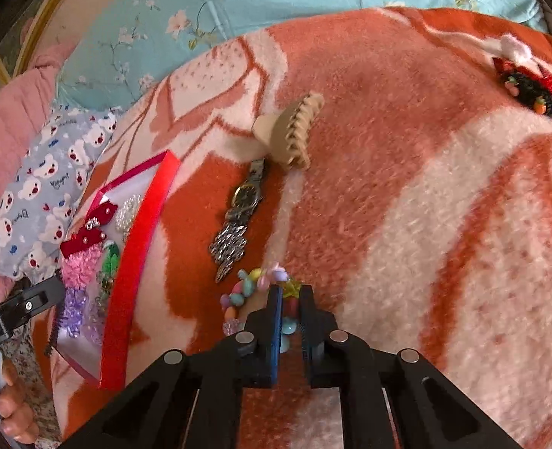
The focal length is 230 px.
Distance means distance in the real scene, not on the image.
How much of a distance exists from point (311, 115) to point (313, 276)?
0.173m

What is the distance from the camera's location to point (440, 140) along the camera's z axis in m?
0.136

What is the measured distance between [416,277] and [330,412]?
7.7 centimetres

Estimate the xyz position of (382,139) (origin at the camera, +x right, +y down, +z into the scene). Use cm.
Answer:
(8.5, -6.9, 16.6)

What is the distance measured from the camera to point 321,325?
0.083m

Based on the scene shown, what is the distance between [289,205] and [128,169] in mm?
373

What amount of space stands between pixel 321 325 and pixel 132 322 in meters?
0.193

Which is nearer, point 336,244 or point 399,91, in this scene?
point 336,244

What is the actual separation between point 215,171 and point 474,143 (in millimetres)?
257

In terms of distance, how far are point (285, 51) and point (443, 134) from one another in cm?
30.7

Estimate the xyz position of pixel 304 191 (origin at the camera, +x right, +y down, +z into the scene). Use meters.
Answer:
(0.022, -0.026, 0.180)

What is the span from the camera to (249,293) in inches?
5.64

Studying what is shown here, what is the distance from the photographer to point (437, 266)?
96 mm

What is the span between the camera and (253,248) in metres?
0.180

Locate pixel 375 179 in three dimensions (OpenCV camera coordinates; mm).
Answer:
(68, -31, 148)

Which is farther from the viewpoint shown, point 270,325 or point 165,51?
point 165,51

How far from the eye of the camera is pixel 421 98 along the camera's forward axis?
165 millimetres

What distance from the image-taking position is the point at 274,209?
192 mm

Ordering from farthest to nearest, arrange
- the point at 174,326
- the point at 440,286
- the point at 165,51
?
the point at 165,51, the point at 174,326, the point at 440,286

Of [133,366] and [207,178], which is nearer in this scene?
[133,366]

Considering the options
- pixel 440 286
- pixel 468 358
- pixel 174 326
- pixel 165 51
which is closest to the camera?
pixel 468 358

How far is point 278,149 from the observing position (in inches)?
7.88

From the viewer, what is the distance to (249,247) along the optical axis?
0.185 meters
